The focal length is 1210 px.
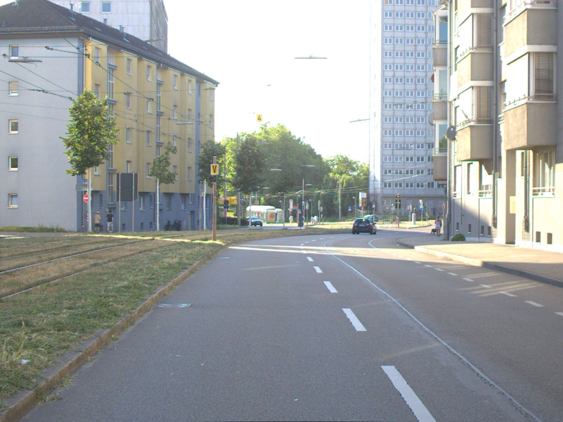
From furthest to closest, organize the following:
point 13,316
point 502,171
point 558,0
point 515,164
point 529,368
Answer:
point 502,171, point 515,164, point 558,0, point 13,316, point 529,368

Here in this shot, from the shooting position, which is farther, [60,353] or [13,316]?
[13,316]

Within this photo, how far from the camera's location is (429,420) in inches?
332

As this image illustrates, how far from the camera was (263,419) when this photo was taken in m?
8.50

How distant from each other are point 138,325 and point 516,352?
15.3 feet

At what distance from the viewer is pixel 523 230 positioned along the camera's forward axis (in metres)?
42.8

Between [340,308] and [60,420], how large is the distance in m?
9.42

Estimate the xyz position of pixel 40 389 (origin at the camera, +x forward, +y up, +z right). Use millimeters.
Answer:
(9068, -1333, -1808)

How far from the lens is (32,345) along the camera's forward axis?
1188 centimetres

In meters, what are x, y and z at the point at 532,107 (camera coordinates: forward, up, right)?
(35.49, 3.03, 7.42)

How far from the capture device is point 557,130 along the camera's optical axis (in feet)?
114

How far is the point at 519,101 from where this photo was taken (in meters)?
42.6

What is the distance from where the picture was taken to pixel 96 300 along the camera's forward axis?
666 inches

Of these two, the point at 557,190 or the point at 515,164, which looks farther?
the point at 515,164

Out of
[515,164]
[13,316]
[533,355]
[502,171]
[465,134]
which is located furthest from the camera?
[465,134]

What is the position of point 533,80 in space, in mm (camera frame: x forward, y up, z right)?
(35819, 3877, 7503)

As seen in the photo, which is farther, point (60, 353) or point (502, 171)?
point (502, 171)

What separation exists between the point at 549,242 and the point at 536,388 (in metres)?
28.5

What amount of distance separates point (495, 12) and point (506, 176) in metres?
6.16

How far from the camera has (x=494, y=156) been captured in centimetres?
4526

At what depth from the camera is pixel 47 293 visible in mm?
19203

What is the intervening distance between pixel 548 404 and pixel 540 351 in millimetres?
3408

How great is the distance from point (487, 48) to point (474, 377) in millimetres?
36148
